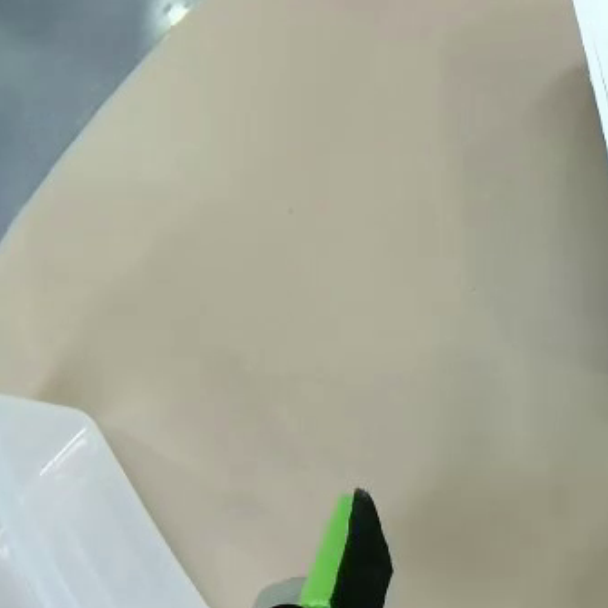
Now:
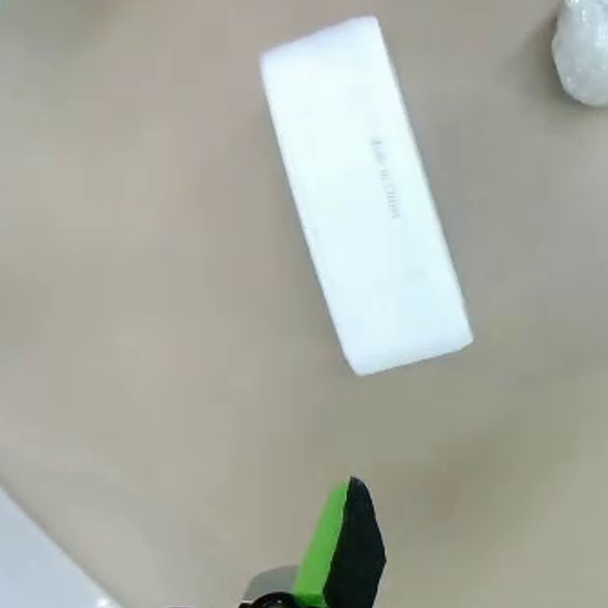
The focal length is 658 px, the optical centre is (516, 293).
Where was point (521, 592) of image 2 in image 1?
out of view
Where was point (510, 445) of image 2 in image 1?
out of view
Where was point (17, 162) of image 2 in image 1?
[241, 124]
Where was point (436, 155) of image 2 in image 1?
out of view
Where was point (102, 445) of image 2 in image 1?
[276, 463]
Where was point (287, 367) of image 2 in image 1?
[541, 398]
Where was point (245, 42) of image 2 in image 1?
[532, 17]
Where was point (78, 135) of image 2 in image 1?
[321, 100]
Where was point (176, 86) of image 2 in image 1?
[446, 57]
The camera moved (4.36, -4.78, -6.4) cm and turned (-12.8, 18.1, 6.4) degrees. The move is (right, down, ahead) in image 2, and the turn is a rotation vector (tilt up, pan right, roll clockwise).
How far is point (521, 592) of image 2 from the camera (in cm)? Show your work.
Match in image 1: out of view, so can't triangulate
Depth by eye ~ 32.9 cm
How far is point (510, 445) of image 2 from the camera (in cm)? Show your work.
Match in image 1: out of view, so can't triangulate
Depth by eye ~ 32.0 cm
